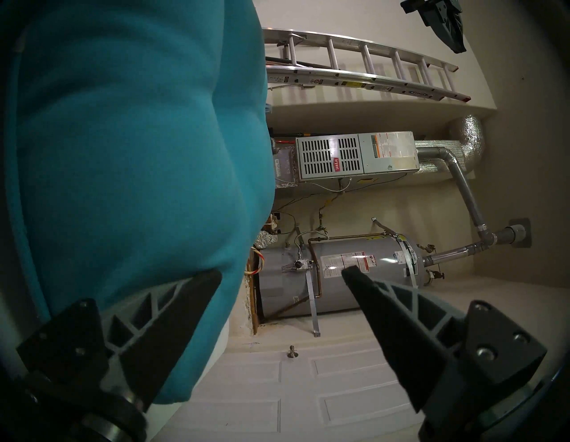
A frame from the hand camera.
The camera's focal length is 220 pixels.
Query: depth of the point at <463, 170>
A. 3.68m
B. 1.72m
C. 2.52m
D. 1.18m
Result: B. 1.72m
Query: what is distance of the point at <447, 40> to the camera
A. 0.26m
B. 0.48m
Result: A. 0.26m
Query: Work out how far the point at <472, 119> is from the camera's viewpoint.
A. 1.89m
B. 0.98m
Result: A. 1.89m
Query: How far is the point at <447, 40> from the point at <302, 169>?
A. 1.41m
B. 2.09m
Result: A. 1.41m
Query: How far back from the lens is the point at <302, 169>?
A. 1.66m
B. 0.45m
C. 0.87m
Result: A. 1.66m
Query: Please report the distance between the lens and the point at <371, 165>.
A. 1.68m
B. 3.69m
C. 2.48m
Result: A. 1.68m
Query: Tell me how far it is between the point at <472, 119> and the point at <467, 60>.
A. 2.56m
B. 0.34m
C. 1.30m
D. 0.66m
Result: D. 0.66m
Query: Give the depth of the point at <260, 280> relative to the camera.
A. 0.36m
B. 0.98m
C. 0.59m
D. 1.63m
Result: D. 1.63m
